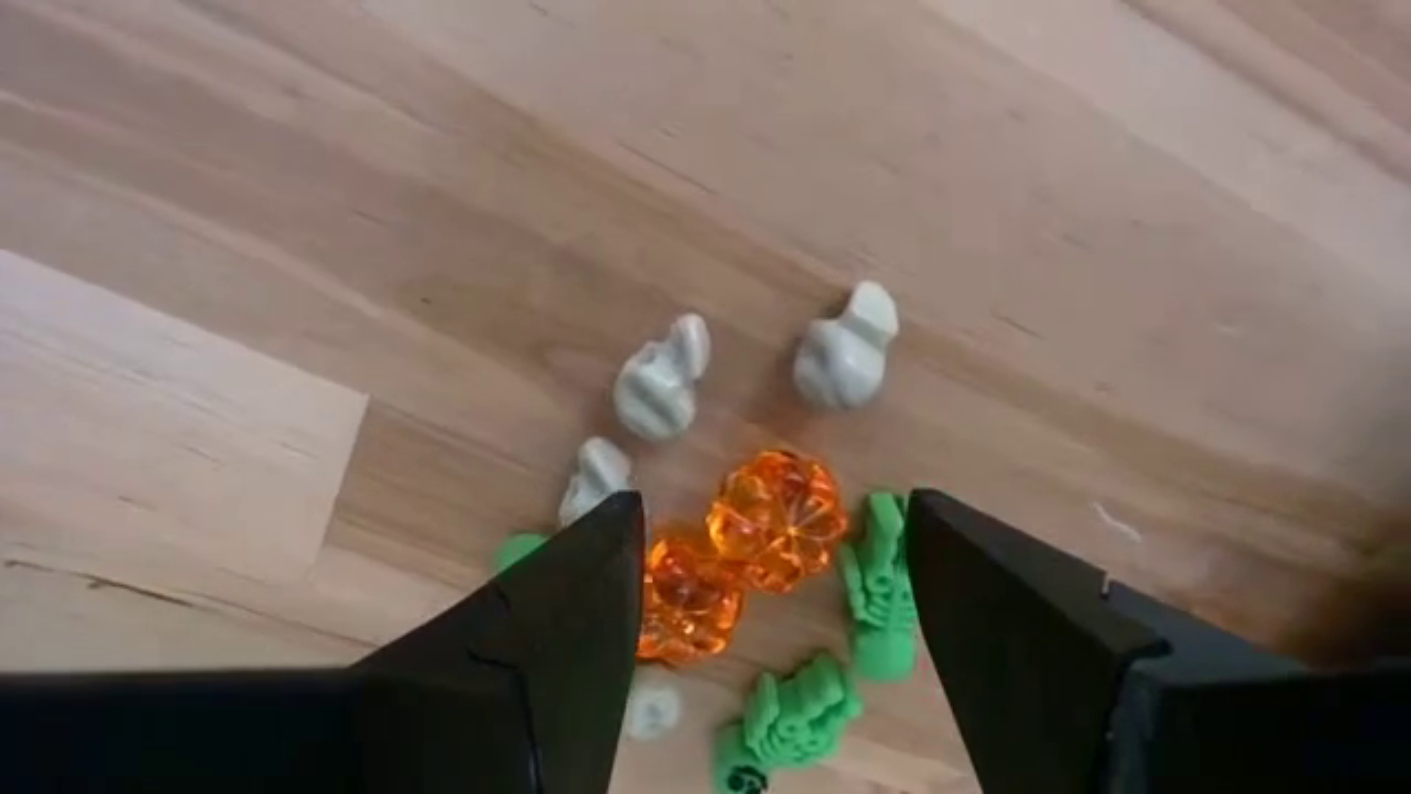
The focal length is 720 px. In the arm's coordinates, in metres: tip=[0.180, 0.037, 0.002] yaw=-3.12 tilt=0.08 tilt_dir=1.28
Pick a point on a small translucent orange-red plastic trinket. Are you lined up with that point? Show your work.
Small translucent orange-red plastic trinket: pixel (777, 521)
Spot straight below the gripper: (786, 500)
Gap right in the picture ≈ -0.001 m
Gap up in the picture ≈ -0.003 m
Picture right, in the arm's axes = (cos(yaw), sin(yaw)) = (cos(-3.12), sin(-3.12)) = (-1.000, -0.022)
Picture up, in the arm's axes = (-sin(yaw), cos(yaw)) = (0.022, -1.000)
Move = gap right × picture right + gap up × picture up = -0.001 × (-1.000, -0.022) + (-0.003) × (0.022, -1.000) = (0.001, 0.003) m
Target = tip + move = (0.180, 0.037) + (0.001, 0.003) = (0.181, 0.040) m
Length of the move = √(0.001² + 0.003²) = 0.003 m
Lined up (within 0.02 m)? 0.003 < 0.02, so yes
